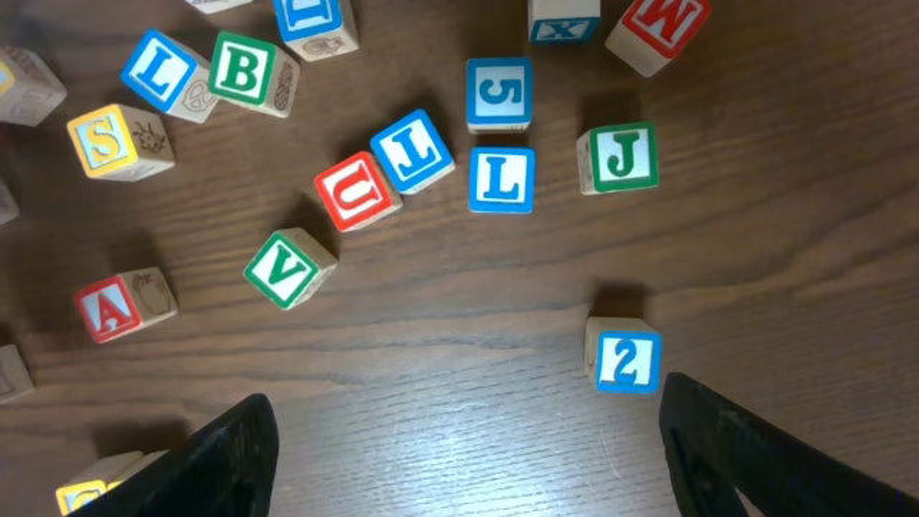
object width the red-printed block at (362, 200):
3 cm
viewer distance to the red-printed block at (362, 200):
22 cm
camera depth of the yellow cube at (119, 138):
23 cm
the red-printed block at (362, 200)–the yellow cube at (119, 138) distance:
13 cm
